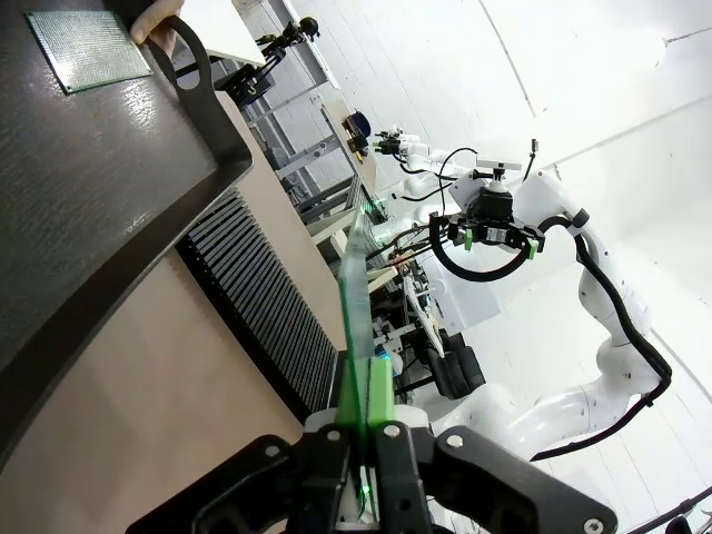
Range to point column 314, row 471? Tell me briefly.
It's roughly 0.3 ft from the lens.
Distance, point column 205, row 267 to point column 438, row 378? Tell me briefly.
Approximately 10.0 ft.
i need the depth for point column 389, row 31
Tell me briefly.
It's roughly 11.0 ft from the lens.
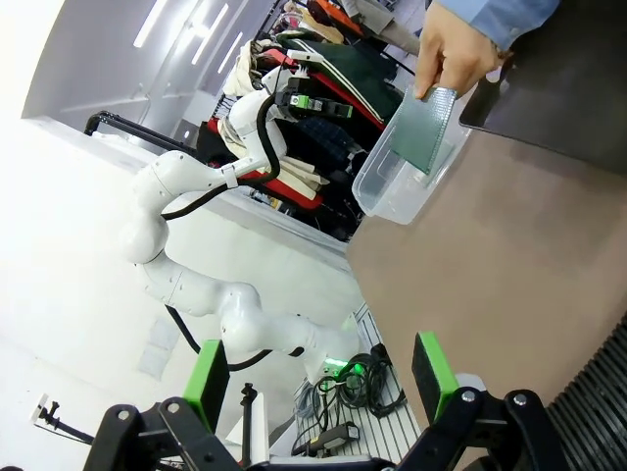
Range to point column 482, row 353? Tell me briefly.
It's roughly 1.4 ft from the lens.
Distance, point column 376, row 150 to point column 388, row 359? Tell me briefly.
Approximately 1.7 ft.
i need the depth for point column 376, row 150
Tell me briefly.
It's roughly 2.8 ft from the lens.
